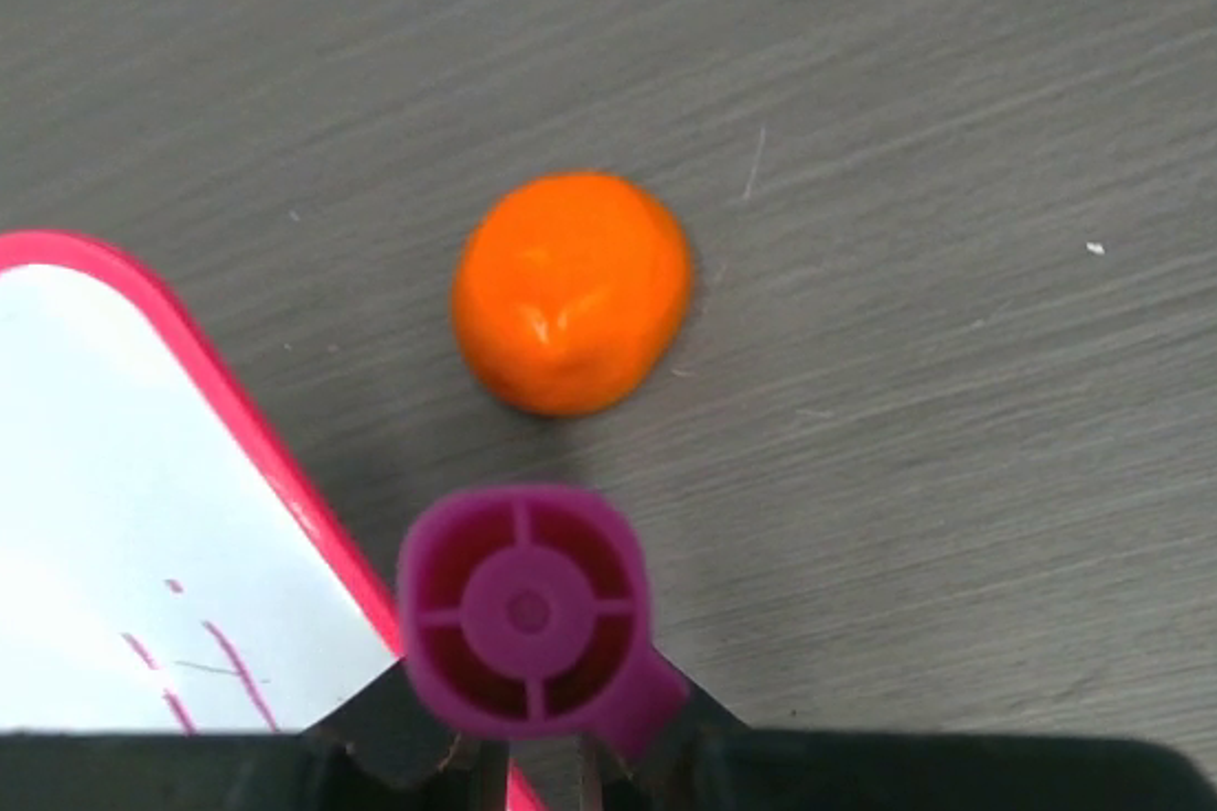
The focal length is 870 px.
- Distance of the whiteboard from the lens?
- 17 cm
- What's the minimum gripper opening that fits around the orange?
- 7 cm
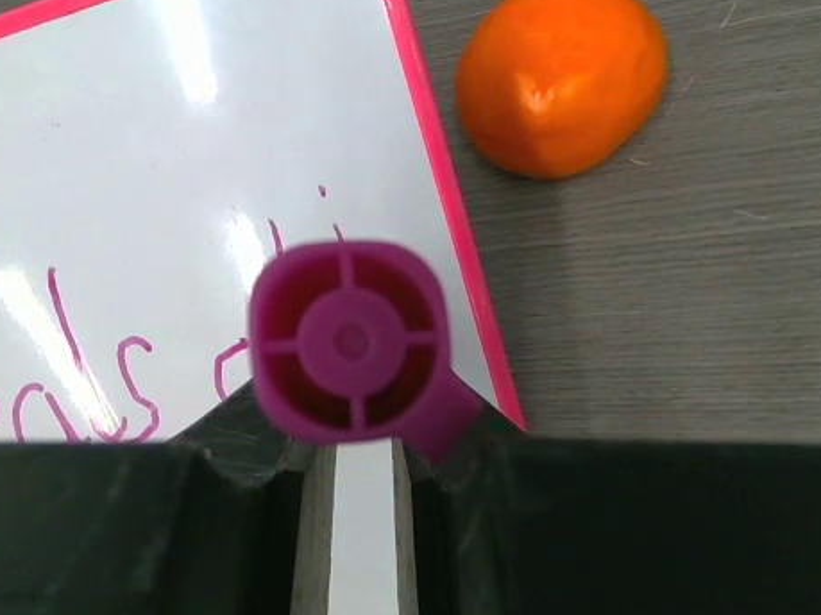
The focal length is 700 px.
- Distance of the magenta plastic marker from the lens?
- 6 cm
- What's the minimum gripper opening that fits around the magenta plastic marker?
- 2 cm
